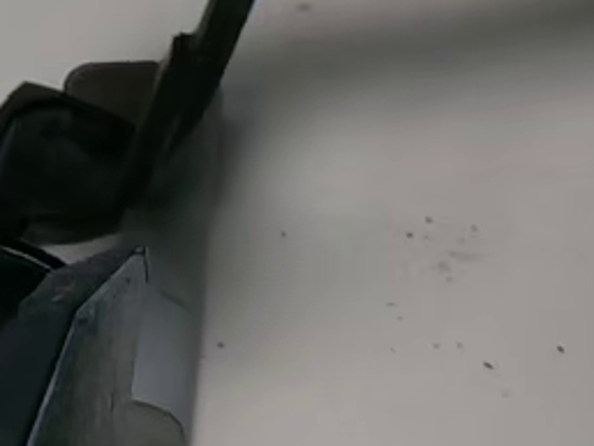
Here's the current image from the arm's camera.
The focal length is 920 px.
Prompt: what's the real distance the spot at 31,130 to the spot at 197,72
Response: 2.8 in

Prompt: what's the real distance the spot at 338,430 to the spot at 456,296
Response: 2.1 in

Prompt: what's the real distance the spot at 532,331 to the spot at 421,359
Response: 1.2 in

Prompt: Estimate depth: the spot at 532,331.
Response: 9.2 in

Prompt: Find the distance between the spot at 197,72 and the camera.
Response: 9.8 in

Prompt: How far from the camera would you say the spot at 456,296 is?
Response: 9.7 in

